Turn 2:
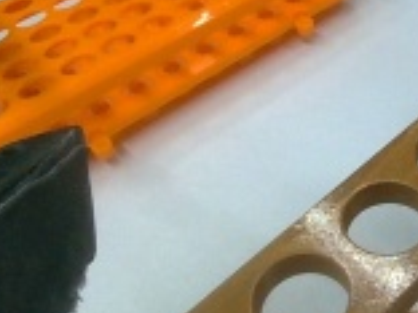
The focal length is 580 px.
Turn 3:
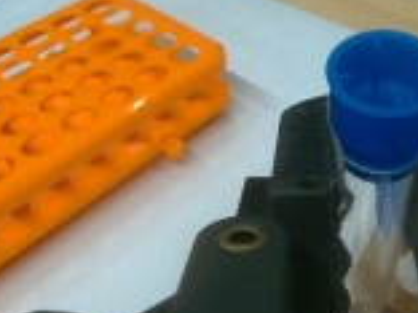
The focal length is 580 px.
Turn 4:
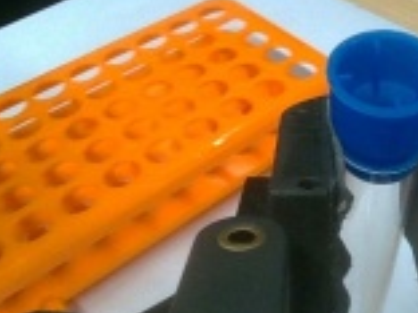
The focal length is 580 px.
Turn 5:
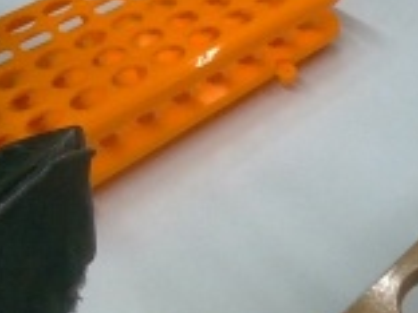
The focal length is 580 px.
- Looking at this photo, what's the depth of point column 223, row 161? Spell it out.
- twelve inches
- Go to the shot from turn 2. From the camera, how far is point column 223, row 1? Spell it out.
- twelve inches
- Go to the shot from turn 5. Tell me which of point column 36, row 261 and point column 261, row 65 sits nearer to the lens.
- point column 36, row 261
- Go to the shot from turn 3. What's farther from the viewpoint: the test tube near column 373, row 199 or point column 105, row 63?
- point column 105, row 63
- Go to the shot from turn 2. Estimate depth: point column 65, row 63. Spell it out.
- twelve inches
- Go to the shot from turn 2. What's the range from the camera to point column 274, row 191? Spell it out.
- eleven inches
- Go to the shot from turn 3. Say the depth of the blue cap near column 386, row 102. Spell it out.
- three inches
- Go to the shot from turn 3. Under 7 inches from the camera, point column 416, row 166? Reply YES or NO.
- YES
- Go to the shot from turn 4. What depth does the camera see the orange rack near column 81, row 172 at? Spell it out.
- twelve inches
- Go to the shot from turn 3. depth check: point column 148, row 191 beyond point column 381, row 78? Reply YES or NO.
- YES
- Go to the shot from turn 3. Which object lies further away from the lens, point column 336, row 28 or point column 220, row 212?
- point column 336, row 28
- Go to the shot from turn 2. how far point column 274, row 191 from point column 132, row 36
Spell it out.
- four inches
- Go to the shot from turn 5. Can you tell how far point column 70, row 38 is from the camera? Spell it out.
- thirteen inches
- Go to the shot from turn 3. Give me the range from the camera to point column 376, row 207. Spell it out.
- three inches
